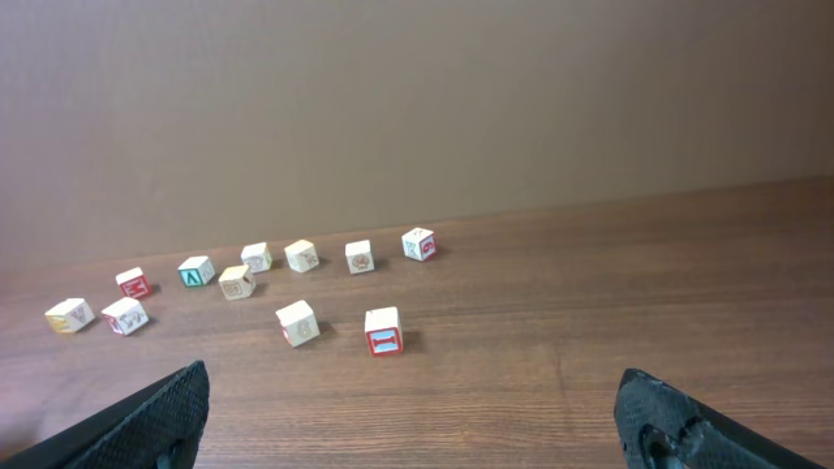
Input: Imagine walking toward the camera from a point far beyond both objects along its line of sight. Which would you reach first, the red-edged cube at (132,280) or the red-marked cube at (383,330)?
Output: the red-edged cube
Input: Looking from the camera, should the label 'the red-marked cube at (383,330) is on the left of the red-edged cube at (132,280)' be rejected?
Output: yes
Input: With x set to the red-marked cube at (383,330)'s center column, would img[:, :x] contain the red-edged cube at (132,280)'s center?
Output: yes
